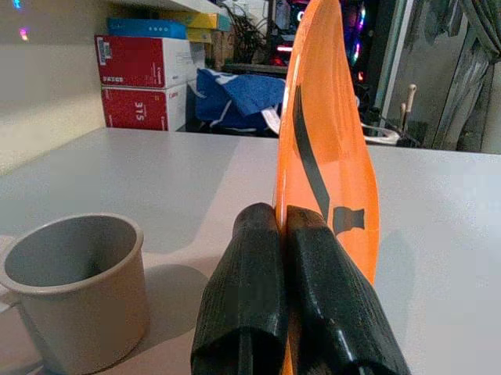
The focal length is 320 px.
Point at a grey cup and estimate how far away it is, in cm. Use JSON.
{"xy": [74, 290], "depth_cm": 17.4}
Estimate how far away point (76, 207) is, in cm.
41.1
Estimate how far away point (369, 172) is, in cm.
24.9
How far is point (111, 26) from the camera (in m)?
0.728
